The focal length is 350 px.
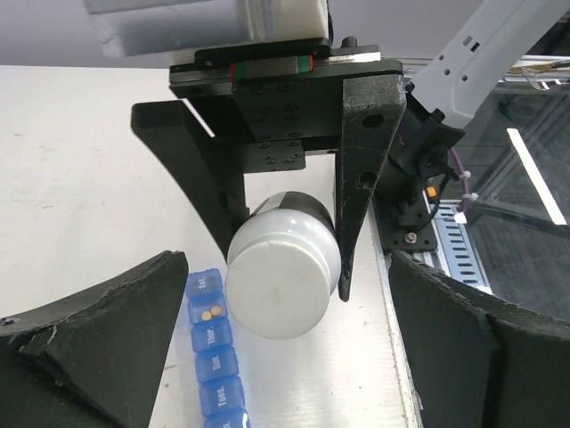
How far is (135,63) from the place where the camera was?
1.998 ft

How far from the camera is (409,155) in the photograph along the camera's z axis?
14.66 inches

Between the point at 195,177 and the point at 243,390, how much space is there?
26.5cm

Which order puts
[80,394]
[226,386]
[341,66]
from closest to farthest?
[80,394] < [341,66] < [226,386]

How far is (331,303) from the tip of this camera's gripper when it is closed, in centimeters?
26.0

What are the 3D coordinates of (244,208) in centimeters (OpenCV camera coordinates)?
(-2.3, -0.5, 19.9)

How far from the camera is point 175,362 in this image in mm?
351

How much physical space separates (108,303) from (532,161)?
0.622 metres

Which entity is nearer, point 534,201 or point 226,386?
point 226,386

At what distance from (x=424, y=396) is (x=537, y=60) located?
0.800m

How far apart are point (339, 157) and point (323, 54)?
0.043m

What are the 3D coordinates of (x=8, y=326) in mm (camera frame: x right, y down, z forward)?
(-55, 22, 68)

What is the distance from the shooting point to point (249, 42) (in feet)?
0.256

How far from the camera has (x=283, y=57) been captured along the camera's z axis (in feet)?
0.403

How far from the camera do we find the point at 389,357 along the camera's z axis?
0.364 m

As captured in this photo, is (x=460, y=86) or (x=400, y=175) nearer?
(x=460, y=86)

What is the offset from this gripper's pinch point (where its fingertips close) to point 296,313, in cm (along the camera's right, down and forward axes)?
(0.4, 1.7, -2.0)

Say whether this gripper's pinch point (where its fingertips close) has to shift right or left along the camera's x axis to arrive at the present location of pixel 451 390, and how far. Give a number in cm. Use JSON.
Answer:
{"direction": "right", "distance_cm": 4.4}

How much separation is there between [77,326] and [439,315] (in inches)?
3.62

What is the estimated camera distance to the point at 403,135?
1.209 feet

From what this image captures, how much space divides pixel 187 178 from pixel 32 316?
0.083m

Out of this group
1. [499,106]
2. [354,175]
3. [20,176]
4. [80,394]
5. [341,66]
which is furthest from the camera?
[499,106]

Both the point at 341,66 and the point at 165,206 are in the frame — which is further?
the point at 165,206

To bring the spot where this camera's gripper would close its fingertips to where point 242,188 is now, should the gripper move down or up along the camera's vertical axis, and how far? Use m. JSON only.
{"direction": "up", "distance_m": 0.035}

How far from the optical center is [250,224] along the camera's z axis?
14.9 cm

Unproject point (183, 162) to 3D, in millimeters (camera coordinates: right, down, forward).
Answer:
(-42, -22, 142)

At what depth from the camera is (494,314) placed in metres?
0.081
